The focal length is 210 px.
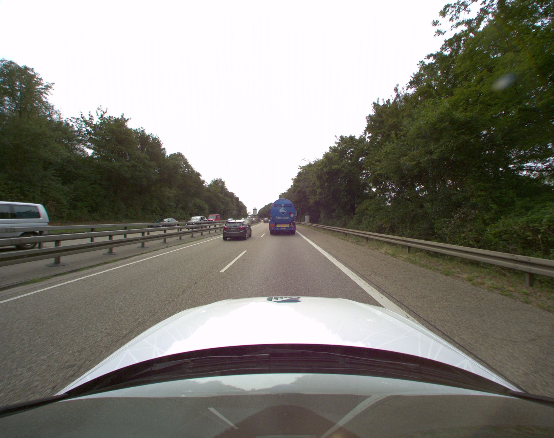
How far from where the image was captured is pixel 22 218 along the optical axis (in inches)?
329

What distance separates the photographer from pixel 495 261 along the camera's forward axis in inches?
189

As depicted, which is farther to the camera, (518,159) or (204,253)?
(518,159)

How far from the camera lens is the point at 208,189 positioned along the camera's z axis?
76.4m

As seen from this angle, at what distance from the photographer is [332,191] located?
1025 inches

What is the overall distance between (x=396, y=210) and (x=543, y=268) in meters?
12.2

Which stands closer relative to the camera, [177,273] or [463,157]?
[177,273]

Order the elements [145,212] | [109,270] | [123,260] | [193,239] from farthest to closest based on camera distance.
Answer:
[145,212]
[193,239]
[123,260]
[109,270]

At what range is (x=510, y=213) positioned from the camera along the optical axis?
25.8ft

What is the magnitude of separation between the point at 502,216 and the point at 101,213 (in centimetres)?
3917

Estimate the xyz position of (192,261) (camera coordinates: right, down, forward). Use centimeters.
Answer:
(-323, 155, 755)

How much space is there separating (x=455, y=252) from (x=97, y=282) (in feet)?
31.4

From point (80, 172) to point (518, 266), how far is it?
129 feet

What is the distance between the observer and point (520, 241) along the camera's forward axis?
22.9 ft

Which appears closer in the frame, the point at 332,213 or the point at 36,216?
the point at 36,216

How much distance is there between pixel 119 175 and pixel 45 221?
25570 millimetres

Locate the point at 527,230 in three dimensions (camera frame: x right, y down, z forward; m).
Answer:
(8.42, 0.41, 7.08)

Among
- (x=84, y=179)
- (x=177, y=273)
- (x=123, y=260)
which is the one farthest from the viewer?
(x=84, y=179)

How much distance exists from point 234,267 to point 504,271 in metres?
8.65

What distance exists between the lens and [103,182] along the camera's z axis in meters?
28.7

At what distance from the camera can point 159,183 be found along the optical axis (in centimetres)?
4117

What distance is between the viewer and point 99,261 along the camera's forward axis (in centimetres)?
749

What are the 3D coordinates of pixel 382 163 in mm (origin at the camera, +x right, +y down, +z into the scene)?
(5953, -3126, 12207)
